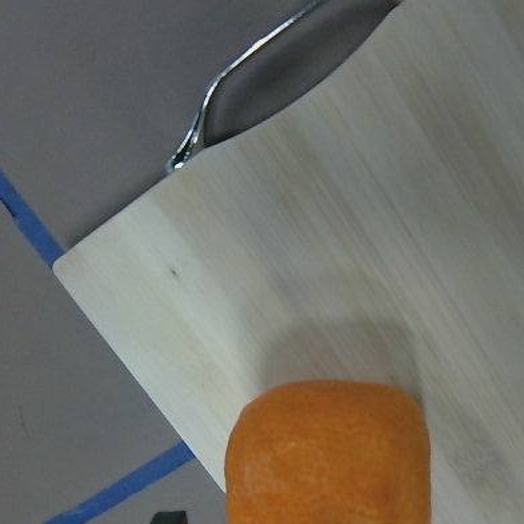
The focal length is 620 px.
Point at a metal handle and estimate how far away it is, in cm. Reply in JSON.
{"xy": [252, 72], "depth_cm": 21.5}
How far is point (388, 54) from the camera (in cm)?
19.9
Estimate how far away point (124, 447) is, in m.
0.281
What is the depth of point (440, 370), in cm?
23.3
